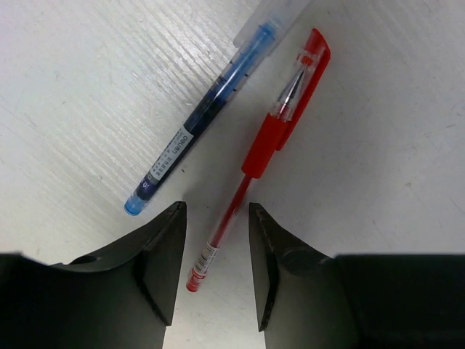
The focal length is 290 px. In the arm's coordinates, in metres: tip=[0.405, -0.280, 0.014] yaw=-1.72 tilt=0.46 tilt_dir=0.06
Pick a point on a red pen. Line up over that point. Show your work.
Red pen: at (312, 61)
Going straight down, the gripper lands at: (217, 207)
Offset right in the image ≈ 0.041 m
Offset up in the image ≈ 0.072 m
Image right, in the arm's axes = (cos(yaw), sin(yaw)) = (cos(-1.72), sin(-1.72)) = (-0.149, -0.989)
Image up, in the arm's axes = (-sin(yaw), cos(yaw)) = (0.989, -0.149)
Move = offset right × image right + offset up × image up = 0.041 × (-0.149, -0.989) + 0.072 × (0.989, -0.149) = (0.065, -0.051) m
Goal = tip + move = (0.405, -0.280) + (0.065, -0.051) = (0.470, -0.331) m
Distance to move = √(0.065² + (-0.051)²) = 0.083 m
Lined up before moving (within 0.02 m)? 0.083 ≥ 0.02, so no
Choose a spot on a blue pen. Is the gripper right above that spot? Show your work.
Blue pen: at (273, 17)
Going straight down, the gripper lands at: (217, 207)
Offset right in the image ≈ 0.023 m
Offset up in the image ≈ 0.088 m
Image right, in the arm's axes = (cos(yaw), sin(yaw)) = (cos(-1.72), sin(-1.72)) = (-0.149, -0.989)
Image up, in the arm's axes = (-sin(yaw), cos(yaw)) = (0.989, -0.149)
Move = offset right × image right + offset up × image up = 0.023 × (-0.149, -0.989) + 0.088 × (0.989, -0.149) = (0.084, -0.036) m
Goal = tip + move = (0.405, -0.280) + (0.084, -0.036) = (0.489, -0.316) m
Distance to move = √(0.084² + (-0.036)²) = 0.091 m
Lined up (within 0.02 m)? 0.091 ≥ 0.02, so no
